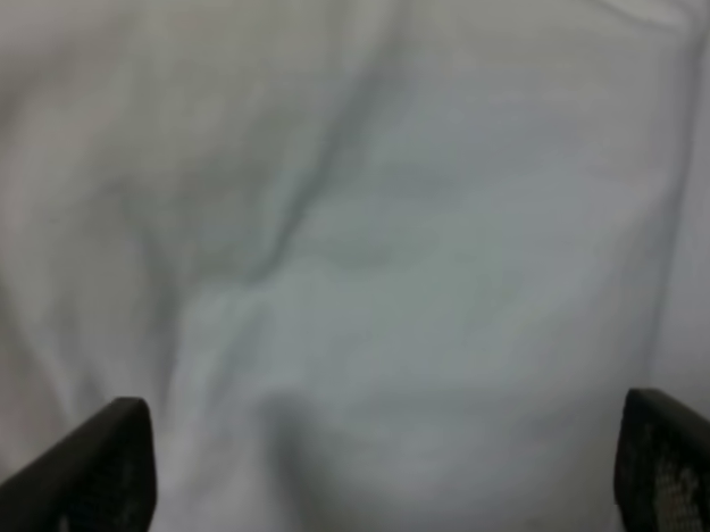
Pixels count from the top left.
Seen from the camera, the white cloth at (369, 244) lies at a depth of 18.2 cm.
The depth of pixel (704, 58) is 17.5 cm.
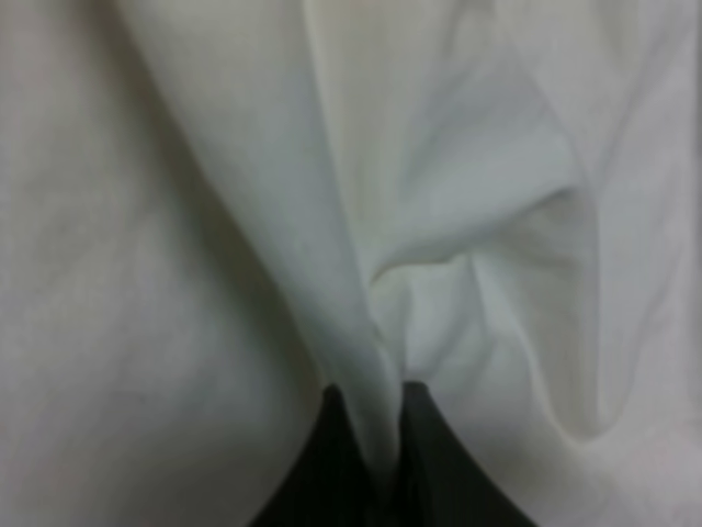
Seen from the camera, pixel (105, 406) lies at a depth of 10.5 cm.
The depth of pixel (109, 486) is 10.0 cm.
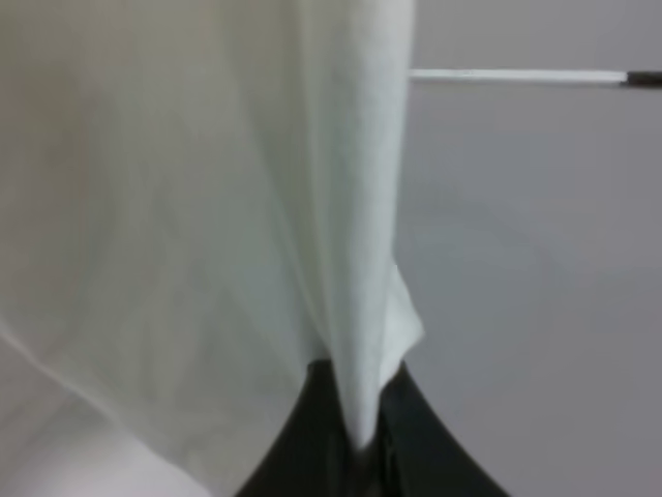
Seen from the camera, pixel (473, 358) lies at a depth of 31.1 cm.
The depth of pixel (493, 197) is 28.5 cm.
